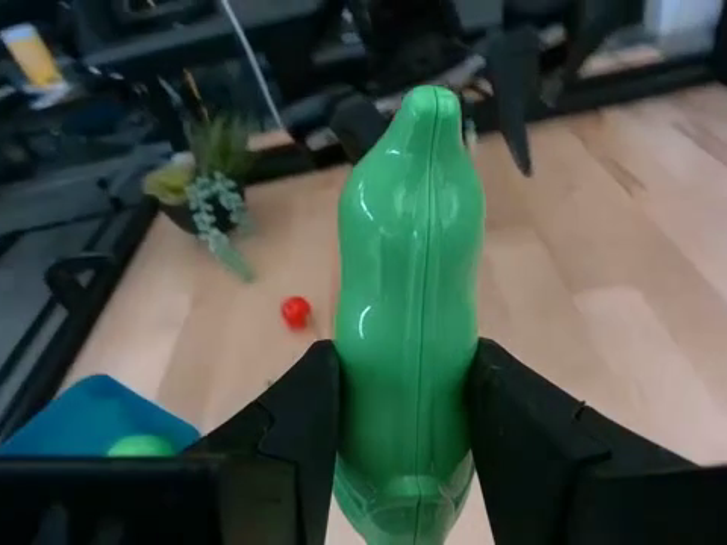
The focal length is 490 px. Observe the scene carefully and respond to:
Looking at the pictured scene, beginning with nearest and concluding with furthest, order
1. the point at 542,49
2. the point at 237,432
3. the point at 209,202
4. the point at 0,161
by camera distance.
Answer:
the point at 237,432
the point at 542,49
the point at 209,202
the point at 0,161

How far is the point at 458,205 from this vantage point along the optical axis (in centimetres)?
8.9

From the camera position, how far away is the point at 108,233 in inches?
95.74

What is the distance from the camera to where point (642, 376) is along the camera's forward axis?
0.30 meters

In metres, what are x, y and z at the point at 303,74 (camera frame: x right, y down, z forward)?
(-0.106, -0.351, 0.871)

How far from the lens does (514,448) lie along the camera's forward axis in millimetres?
74

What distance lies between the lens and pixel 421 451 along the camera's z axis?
3.70 inches

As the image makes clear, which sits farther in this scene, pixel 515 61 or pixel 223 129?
pixel 223 129

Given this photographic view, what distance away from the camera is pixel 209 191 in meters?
0.51

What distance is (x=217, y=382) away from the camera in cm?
37.7

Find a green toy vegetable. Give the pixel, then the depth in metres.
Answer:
(409, 288), 0.090 metres

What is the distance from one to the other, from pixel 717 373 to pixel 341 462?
289 mm

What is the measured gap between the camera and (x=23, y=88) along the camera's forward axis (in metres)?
1.85

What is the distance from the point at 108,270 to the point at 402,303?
51.5 cm

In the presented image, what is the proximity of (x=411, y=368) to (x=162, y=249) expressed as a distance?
0.53 meters

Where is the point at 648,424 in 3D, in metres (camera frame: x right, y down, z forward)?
(0.161, 0.086, 0.276)

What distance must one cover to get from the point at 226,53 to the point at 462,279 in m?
0.91

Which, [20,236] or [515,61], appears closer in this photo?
[515,61]
